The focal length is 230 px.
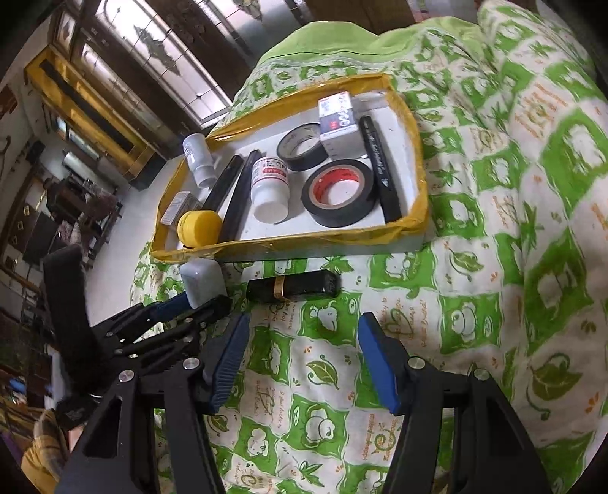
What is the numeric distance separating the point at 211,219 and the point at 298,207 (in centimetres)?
8.8

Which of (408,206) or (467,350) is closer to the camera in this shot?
(467,350)

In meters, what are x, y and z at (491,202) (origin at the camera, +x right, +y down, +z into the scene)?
(0.138, -0.039, 0.128)

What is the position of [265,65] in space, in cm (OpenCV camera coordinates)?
(-6.1, -31.0, 28.2)

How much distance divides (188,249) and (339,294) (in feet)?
0.46

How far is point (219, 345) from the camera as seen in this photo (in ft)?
0.28

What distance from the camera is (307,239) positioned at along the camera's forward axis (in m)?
0.14

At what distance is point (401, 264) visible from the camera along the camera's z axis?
0.14 metres

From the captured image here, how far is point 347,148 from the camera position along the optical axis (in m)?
0.19

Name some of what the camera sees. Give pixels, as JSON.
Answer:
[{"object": "stained-glass doors", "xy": [160, 72]}]

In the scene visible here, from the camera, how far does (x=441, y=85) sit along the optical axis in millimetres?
173

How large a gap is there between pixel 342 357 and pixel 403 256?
77mm

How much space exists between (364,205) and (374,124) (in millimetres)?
115

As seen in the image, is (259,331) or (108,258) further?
(108,258)

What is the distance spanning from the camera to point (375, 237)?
13.1cm

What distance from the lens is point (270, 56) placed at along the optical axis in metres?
0.29

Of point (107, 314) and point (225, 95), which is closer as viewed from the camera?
point (225, 95)

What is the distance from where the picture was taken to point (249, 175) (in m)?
0.25
